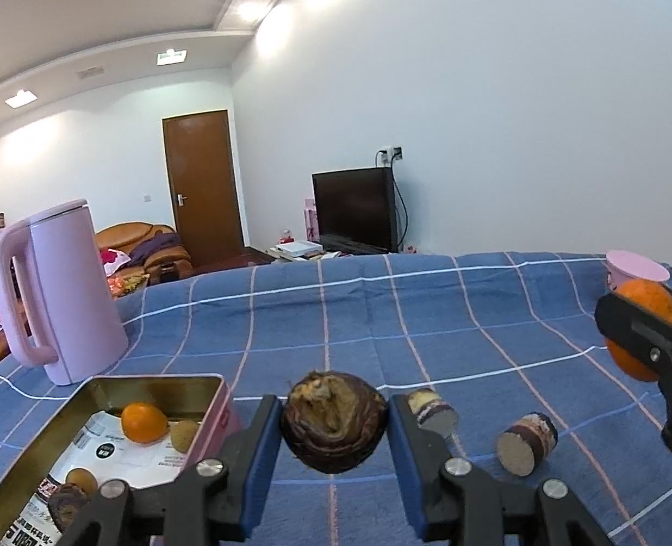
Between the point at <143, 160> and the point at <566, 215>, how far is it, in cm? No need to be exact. 420
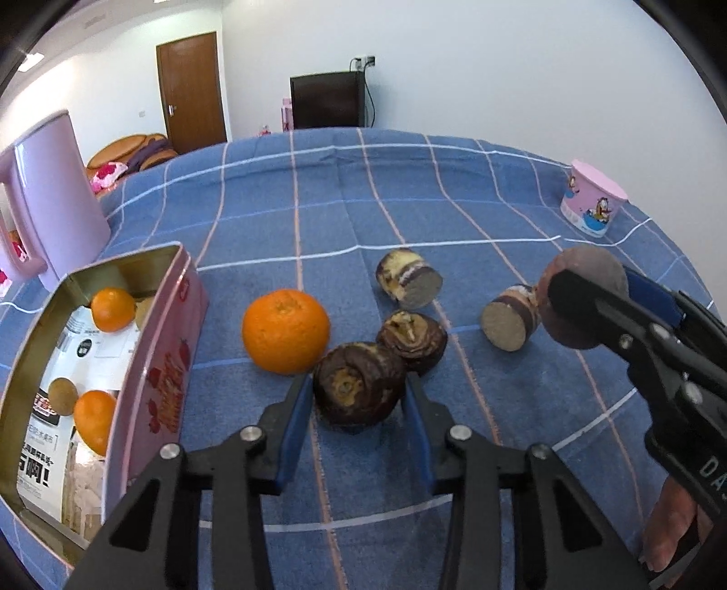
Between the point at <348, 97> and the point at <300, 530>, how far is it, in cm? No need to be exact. 169
